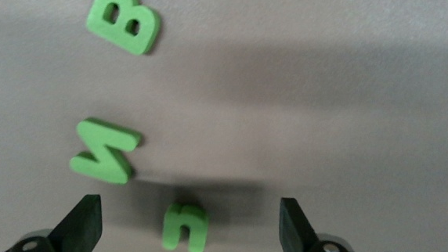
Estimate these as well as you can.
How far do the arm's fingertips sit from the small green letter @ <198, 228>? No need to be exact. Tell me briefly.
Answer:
1 cm, roughly.
